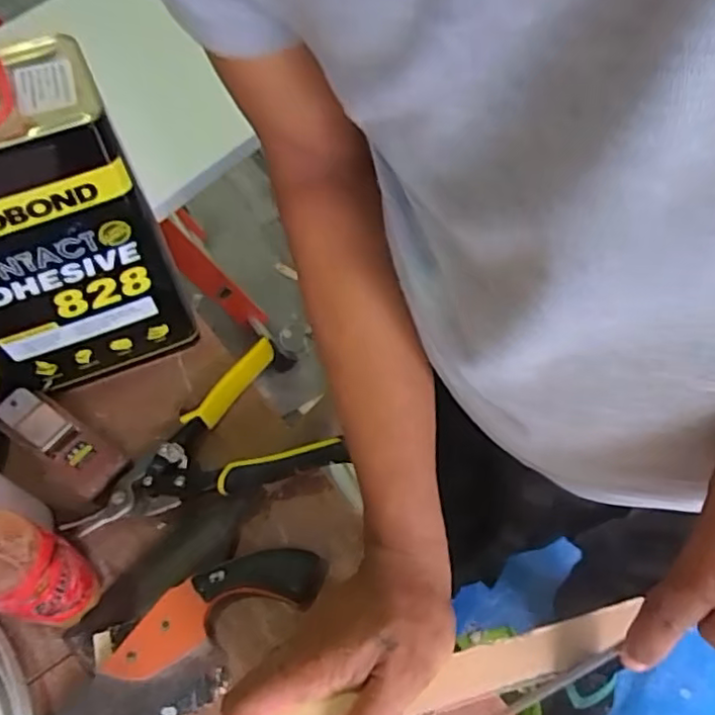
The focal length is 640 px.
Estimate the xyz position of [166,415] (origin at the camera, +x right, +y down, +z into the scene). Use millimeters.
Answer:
(-169, 54, 572)

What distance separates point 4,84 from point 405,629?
393 millimetres

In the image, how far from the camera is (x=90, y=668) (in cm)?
45.7

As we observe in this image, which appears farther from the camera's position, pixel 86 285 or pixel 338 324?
pixel 86 285

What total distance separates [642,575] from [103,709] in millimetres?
493

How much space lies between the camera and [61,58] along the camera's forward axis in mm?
433

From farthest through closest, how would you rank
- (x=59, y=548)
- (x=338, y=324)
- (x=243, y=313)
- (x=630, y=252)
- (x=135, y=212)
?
(x=243, y=313), (x=135, y=212), (x=59, y=548), (x=338, y=324), (x=630, y=252)

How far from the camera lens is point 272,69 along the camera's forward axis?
0.312 metres

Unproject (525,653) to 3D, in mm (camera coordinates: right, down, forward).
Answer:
(92, 163, 330)

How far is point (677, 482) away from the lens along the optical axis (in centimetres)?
31.0

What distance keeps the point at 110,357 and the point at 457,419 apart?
0.315m

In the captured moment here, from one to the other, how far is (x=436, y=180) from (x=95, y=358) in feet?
1.284

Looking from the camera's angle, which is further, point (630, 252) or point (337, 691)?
point (337, 691)

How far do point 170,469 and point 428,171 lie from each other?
339 millimetres

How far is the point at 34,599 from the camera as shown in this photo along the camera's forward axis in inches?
15.87

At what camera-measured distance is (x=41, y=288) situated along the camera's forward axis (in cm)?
48.0

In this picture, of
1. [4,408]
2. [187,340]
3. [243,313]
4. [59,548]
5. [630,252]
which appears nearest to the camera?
[630,252]

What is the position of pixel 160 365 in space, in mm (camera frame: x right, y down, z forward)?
(-180, 10, 597)

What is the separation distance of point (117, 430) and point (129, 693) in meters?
0.217

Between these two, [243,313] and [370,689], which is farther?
[243,313]

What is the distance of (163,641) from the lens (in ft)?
1.482

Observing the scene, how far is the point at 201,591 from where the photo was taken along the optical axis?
46.8 cm

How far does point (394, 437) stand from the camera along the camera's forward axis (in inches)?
14.30
